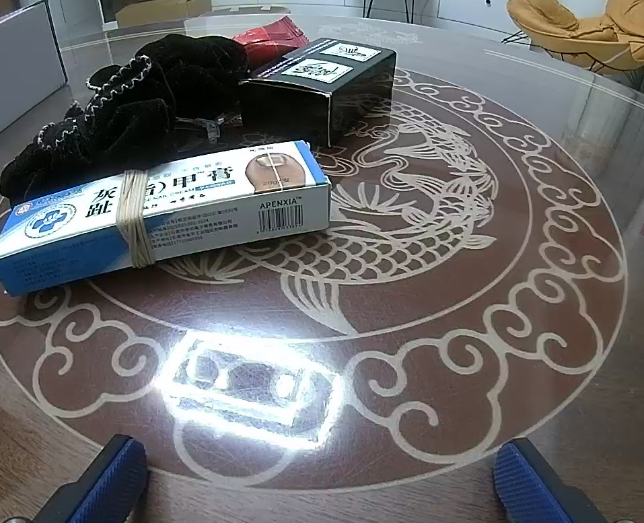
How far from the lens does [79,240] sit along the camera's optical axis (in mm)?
134

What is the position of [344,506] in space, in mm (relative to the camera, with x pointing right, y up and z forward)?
(6, -61, 91)

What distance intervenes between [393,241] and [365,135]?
8.5cm

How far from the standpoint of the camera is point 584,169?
0.692 feet

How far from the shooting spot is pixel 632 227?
0.176 m

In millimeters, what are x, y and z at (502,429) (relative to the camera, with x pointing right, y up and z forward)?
(53, -47, 105)

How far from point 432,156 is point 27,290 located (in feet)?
0.652

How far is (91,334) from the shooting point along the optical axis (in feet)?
0.421

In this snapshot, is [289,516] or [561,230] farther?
[561,230]

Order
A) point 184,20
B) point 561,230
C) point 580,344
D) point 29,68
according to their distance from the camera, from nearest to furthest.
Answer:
point 580,344 < point 561,230 < point 29,68 < point 184,20

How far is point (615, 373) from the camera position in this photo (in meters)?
0.116

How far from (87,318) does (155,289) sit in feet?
0.094

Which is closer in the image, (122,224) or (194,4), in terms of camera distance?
(122,224)

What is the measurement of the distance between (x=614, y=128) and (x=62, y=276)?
0.385m

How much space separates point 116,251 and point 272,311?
6.4cm

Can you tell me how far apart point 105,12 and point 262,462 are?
3783 millimetres

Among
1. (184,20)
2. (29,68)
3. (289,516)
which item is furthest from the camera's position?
(184,20)

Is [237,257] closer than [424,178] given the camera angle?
Yes

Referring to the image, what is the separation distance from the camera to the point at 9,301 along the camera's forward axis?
0.143 m

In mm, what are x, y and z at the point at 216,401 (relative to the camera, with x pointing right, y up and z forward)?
(-31, -40, 112)

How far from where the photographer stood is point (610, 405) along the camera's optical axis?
108mm

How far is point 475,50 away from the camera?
36.9 cm

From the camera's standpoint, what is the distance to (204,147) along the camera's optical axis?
0.680 feet
